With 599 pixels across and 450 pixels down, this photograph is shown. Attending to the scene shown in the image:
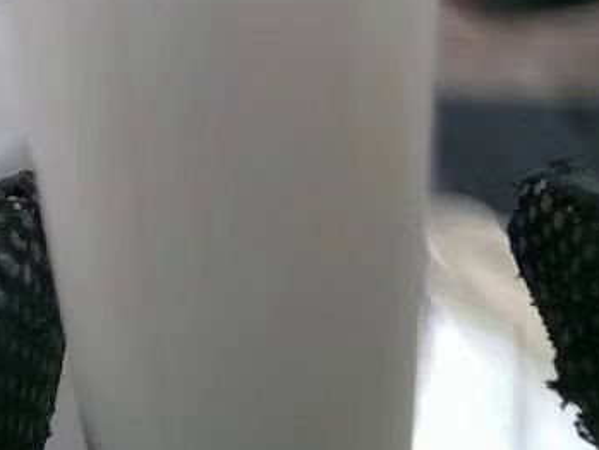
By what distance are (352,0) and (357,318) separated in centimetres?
3.0

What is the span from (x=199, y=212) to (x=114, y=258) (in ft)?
0.039

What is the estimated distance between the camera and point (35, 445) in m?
0.069

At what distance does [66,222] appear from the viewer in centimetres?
7.0

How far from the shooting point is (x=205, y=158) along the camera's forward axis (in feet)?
0.198

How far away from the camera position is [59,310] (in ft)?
0.250

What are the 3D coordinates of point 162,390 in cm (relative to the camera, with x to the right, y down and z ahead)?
(-1.4, 1.7, 7.0)

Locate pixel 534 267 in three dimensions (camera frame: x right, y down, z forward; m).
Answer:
(0.031, 0.005, 0.094)

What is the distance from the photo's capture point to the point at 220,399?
69 millimetres

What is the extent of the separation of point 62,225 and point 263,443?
0.030 meters

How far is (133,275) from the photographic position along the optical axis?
6.8 cm

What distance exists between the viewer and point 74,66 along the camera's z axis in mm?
60

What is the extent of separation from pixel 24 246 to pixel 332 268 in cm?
3.3

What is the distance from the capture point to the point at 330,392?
70mm

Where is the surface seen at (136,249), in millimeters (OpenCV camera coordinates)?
(-16, 3, 67)

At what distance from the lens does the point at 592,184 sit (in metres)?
0.090
